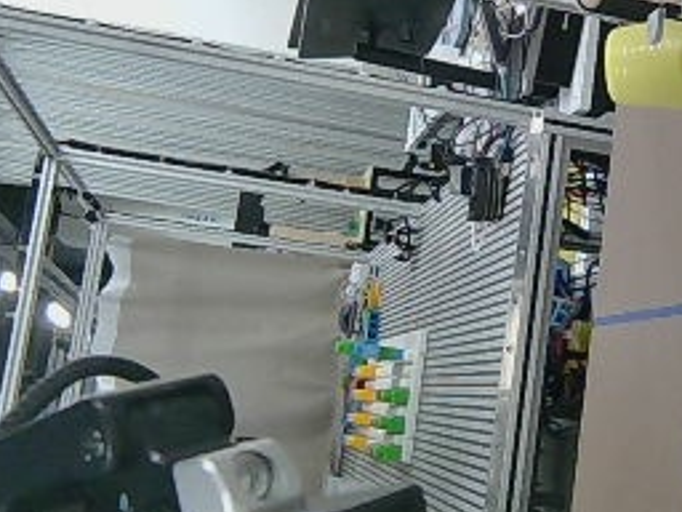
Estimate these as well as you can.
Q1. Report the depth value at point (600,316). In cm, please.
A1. 139.7

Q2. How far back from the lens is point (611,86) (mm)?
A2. 902

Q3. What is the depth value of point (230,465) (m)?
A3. 0.305

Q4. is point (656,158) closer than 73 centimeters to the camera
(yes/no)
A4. no

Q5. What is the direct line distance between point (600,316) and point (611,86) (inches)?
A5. 21.3

